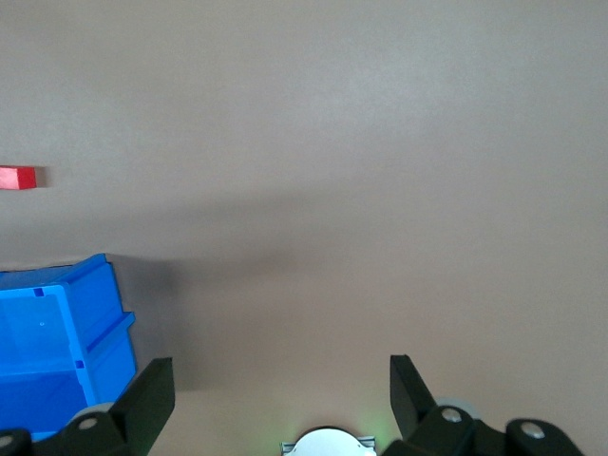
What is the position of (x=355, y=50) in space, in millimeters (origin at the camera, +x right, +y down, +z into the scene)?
(73, -266, 544)

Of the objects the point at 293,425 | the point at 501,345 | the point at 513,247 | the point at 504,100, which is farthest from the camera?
the point at 293,425

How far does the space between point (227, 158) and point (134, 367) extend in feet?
1.433

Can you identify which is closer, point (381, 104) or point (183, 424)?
point (381, 104)

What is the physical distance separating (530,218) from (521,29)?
28.4cm

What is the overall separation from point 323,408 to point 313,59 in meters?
0.625

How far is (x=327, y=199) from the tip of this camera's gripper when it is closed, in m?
0.456

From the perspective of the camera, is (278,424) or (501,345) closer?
(501,345)

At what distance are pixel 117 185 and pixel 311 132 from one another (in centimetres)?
33.8

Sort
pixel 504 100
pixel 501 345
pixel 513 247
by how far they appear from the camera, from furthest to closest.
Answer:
1. pixel 501 345
2. pixel 513 247
3. pixel 504 100

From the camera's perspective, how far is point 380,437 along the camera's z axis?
28.35 inches

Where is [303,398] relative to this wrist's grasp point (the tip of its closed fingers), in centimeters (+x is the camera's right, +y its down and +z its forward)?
(0.5, 26.6, 54.1)

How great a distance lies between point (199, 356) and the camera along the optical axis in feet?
2.275

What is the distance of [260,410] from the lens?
0.718m

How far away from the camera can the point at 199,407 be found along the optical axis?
724 millimetres

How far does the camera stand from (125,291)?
0.667 metres

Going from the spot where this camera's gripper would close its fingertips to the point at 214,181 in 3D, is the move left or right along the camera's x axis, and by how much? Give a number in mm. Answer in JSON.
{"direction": "left", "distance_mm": 141}

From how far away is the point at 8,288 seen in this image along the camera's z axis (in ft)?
1.710

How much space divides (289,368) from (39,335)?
18.85 inches

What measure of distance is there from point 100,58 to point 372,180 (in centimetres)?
46.7

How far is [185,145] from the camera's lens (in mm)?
593

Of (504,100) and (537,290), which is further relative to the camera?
(537,290)

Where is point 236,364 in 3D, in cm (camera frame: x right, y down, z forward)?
(-13.3, 25.5, 69.3)

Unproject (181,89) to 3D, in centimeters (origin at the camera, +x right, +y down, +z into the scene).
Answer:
(-19.4, -21.8, 57.1)

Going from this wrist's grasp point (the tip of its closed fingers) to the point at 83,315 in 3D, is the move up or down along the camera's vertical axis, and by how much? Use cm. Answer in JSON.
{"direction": "down", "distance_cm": 7.2}

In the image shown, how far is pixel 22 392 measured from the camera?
2.201 feet

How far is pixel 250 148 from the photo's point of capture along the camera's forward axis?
23.20 inches
